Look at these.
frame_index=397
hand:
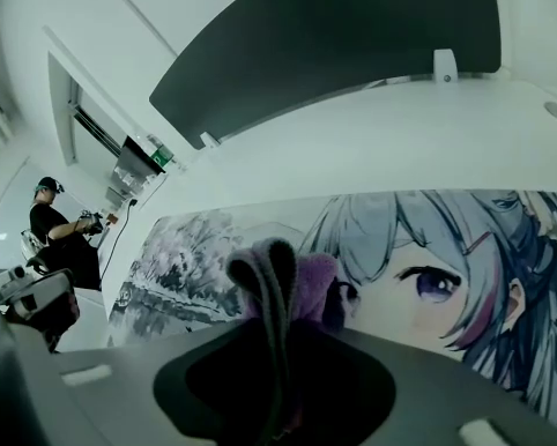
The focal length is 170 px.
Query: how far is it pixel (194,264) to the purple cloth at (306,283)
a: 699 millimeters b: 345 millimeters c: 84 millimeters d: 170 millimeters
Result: d: 170 millimeters
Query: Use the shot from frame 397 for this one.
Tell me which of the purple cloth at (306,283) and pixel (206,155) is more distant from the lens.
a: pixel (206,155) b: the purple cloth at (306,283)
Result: a: pixel (206,155)
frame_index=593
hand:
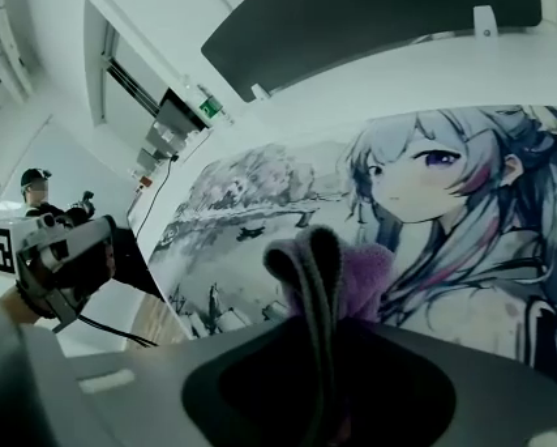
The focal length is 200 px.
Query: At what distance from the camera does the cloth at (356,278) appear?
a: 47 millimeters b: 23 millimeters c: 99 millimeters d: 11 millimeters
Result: c: 99 millimeters
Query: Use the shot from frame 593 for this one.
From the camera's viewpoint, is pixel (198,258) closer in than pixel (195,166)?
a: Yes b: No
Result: a: Yes
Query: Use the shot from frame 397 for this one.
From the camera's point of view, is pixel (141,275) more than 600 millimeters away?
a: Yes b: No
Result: b: No
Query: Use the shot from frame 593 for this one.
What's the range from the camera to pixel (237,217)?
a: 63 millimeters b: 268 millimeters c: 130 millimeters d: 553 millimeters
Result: b: 268 millimeters
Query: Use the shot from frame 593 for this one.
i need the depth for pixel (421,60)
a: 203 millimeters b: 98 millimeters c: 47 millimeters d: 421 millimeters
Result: a: 203 millimeters
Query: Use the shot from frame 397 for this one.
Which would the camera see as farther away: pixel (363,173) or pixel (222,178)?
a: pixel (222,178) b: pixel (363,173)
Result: a: pixel (222,178)
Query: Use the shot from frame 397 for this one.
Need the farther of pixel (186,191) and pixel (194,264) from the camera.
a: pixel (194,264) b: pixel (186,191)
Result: b: pixel (186,191)
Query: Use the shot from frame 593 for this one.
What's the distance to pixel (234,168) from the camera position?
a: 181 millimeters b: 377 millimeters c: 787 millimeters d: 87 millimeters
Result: b: 377 millimeters
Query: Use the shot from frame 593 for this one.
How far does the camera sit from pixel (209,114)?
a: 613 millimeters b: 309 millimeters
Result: a: 613 millimeters
